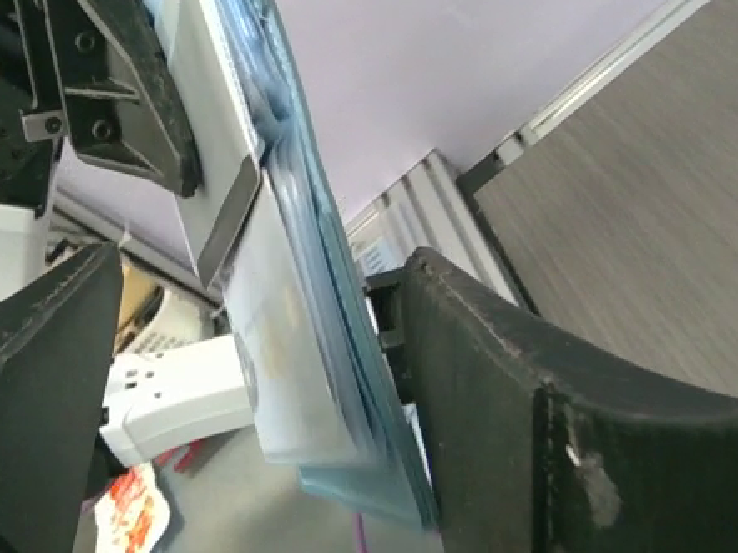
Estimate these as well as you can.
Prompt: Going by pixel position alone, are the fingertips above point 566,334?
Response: Yes.

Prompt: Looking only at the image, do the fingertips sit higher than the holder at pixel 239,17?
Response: No.

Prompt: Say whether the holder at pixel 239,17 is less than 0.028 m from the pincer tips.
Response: No.

